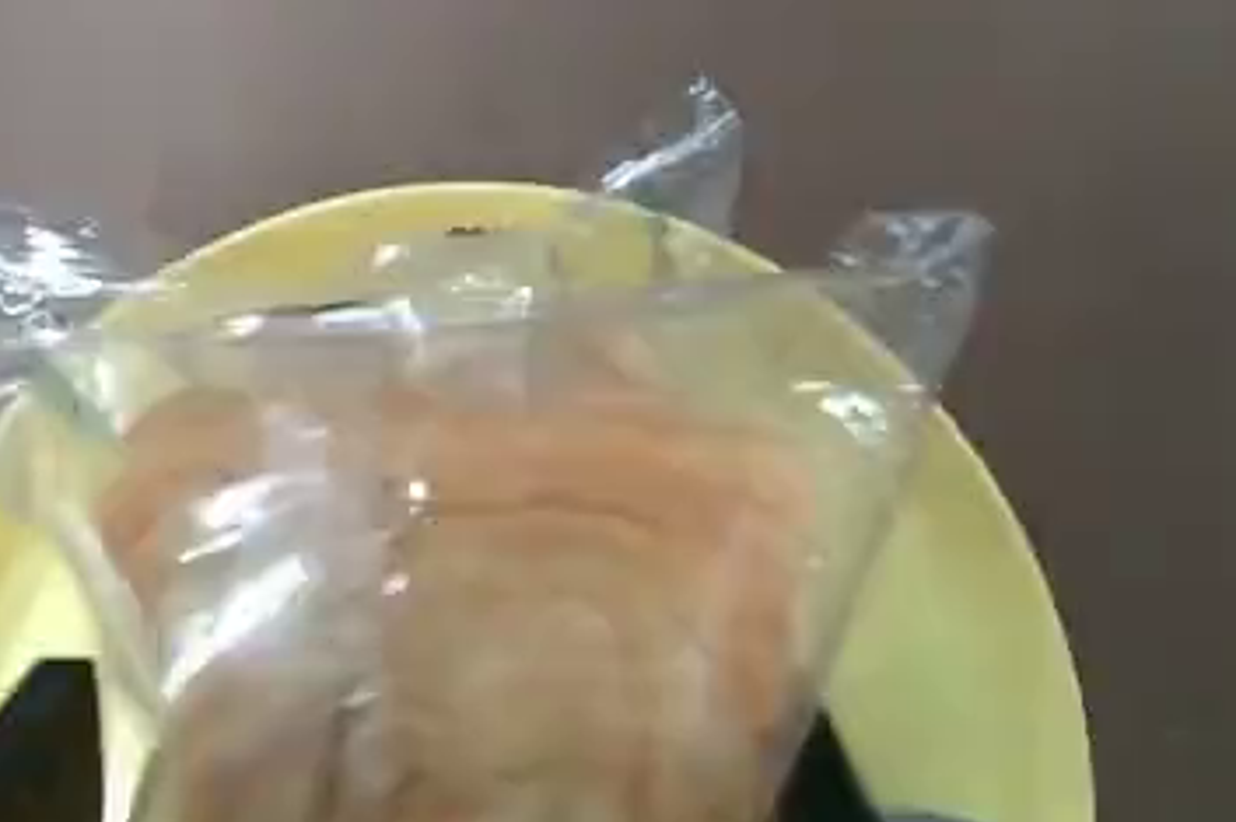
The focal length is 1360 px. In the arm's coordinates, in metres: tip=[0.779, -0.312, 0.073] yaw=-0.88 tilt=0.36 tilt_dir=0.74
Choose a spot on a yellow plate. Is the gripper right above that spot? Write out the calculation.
Yellow plate: at (968, 596)
Where the gripper would land: (427, 704)
Offset right in the picture ≈ 0.081 m
Offset up in the picture ≈ 0.012 m
Picture right, in the arm's axes = (cos(yaw), sin(yaw)) = (cos(-0.88), sin(-0.88)) = (0.637, -0.771)
Picture up, in the arm's axes = (-sin(yaw), cos(yaw)) = (0.771, 0.637)
Move = offset right × picture right + offset up × picture up = 0.081 × (0.637, -0.771) + 0.012 × (0.771, 0.637) = (0.061, -0.055) m
New position = tip + move = (0.779, -0.312) + (0.061, -0.055) = (0.840, -0.367) m
Distance to move = √(0.061² + (-0.055)²) = 0.082 m
Lined up (within 0.02 m)? 0.082 ≥ 0.02, so no
